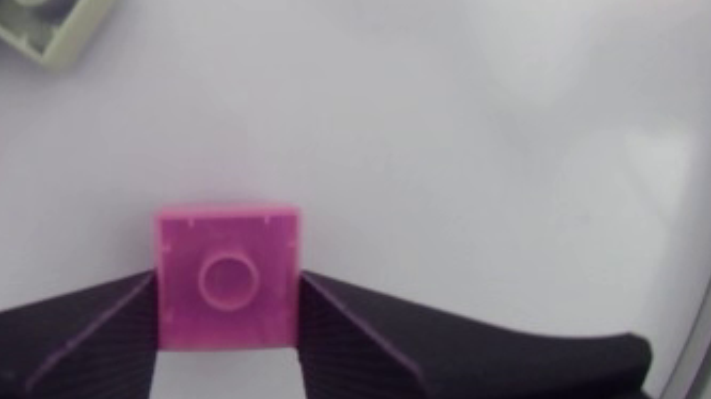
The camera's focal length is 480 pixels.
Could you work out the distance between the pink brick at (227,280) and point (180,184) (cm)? 3.5 centimeters.
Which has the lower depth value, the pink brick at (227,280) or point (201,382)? The pink brick at (227,280).
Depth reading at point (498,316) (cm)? 15.0 centimeters.
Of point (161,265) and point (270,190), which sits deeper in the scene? Point (270,190).
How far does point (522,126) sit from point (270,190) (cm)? 8.1 centimeters.
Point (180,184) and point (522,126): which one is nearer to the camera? Point (180,184).
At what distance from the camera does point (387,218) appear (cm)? 13.5 centimeters.
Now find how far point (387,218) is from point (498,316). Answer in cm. 5.3 centimeters.
